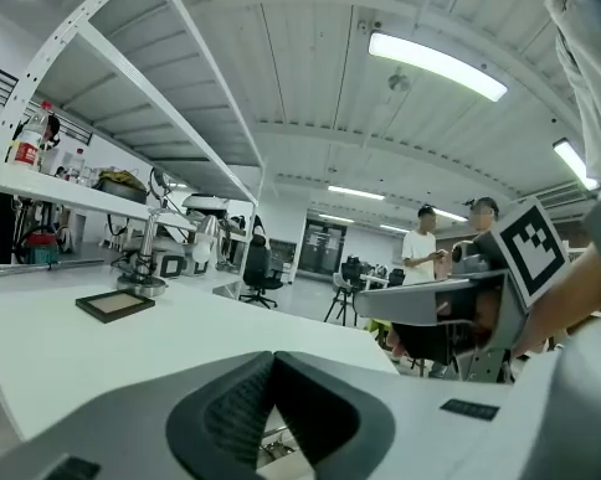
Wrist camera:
### what is distance of pixel (286, 122) to the camera
About 2.59 meters from the camera.

### Need depth of pixel (374, 304) from the camera.
The camera is 0.16 meters from pixel (374, 304).

### Which of these is closer to the viewer: pixel (339, 194) or pixel (280, 146)?
The nearer one is pixel (280, 146).

